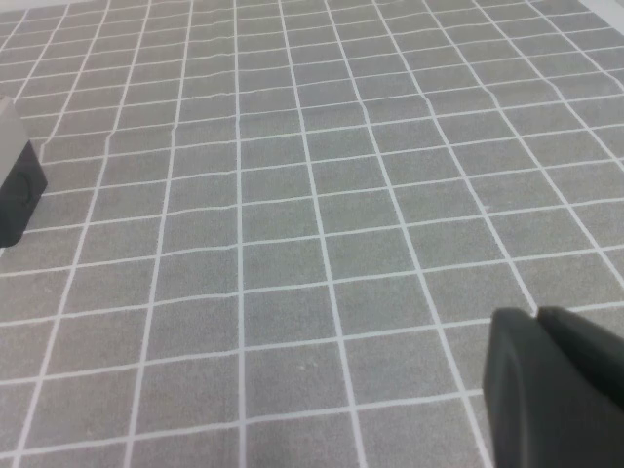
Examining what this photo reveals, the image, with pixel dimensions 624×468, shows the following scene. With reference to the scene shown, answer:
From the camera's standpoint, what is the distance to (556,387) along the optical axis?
0.08 metres

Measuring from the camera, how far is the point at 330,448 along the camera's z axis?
234 mm

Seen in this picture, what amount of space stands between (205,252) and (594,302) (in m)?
0.20

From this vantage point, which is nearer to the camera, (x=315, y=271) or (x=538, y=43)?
(x=315, y=271)

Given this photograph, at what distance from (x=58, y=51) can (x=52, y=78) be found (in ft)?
0.21

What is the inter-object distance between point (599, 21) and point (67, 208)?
0.45 m

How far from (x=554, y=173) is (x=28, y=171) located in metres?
0.32

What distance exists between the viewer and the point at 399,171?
36.2 cm

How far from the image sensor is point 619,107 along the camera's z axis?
0.40 metres

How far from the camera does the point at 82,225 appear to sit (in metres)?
0.35

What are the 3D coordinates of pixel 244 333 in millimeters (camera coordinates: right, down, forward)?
(-28, 44, 280)

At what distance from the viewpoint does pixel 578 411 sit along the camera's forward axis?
7.6 centimetres

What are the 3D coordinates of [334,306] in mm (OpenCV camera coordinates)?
(15, 32, 285)

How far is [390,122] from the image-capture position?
407mm

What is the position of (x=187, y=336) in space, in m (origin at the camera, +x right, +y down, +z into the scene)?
(-0.055, 0.046, 0.281)

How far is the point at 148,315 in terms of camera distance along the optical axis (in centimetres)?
29.0

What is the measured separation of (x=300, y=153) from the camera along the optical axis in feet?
1.28

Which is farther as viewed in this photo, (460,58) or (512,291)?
(460,58)

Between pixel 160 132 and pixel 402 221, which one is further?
pixel 160 132

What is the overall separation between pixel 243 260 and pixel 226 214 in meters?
0.04

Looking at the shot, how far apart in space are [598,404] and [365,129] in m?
0.34

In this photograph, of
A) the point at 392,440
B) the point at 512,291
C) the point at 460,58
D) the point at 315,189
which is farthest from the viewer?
the point at 460,58

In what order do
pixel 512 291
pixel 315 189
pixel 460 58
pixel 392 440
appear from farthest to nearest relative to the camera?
1. pixel 460 58
2. pixel 315 189
3. pixel 512 291
4. pixel 392 440
